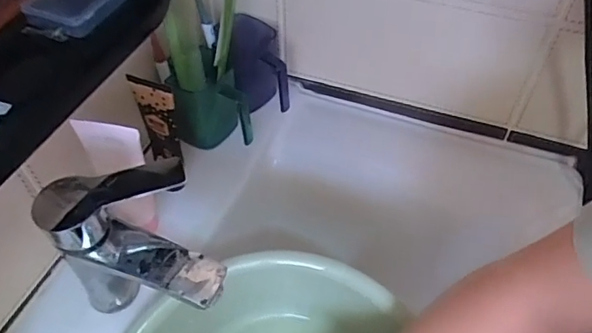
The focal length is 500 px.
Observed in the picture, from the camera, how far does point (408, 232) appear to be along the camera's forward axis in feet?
2.05

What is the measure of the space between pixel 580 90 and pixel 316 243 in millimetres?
346

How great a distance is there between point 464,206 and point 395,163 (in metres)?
0.10

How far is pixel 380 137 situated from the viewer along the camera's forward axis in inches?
26.16

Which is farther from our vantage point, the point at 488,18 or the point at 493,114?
the point at 493,114

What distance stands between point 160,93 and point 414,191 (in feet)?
1.10

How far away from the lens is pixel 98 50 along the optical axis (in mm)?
330

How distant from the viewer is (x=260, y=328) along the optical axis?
56.1cm

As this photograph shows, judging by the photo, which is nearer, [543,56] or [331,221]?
[543,56]

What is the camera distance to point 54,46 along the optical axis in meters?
0.31

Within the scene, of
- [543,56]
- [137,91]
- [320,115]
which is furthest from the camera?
[320,115]

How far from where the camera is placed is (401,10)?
561mm

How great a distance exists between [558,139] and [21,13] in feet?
1.87

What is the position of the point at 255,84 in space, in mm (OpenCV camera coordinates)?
(-51, -103, 631)

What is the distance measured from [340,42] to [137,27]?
0.33m

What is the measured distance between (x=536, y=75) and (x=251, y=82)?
0.33 meters

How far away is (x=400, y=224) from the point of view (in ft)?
2.06

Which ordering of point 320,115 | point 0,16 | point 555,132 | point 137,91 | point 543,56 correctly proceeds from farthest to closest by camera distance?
point 320,115, point 555,132, point 543,56, point 137,91, point 0,16

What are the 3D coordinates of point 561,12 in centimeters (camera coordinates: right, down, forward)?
(26.1, -15.2, 49.7)

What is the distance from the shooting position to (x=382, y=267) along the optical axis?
0.62 metres

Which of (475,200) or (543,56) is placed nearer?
(543,56)

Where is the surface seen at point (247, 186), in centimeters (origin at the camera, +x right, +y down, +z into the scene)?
(-5.9, 2.4, 61.5)

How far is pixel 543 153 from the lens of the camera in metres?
0.63
